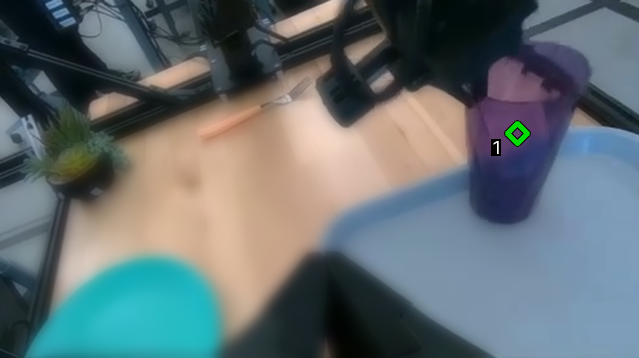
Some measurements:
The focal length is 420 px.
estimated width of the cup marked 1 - 8.2 centimetres
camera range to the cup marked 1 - 32.7 centimetres
